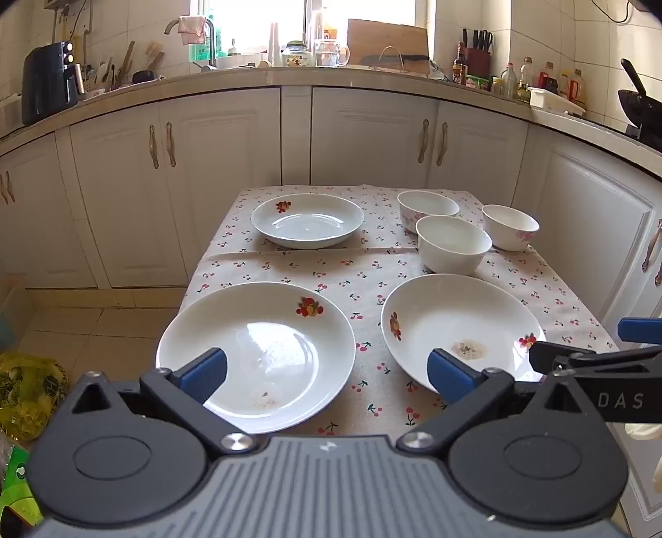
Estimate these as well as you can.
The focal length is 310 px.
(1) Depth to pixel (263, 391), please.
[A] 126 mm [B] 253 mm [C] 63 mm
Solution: B
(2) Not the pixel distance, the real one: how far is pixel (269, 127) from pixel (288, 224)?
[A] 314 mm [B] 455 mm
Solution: B
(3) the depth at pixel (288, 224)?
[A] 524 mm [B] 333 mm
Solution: A
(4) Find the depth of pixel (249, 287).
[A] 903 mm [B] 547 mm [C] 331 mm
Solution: C
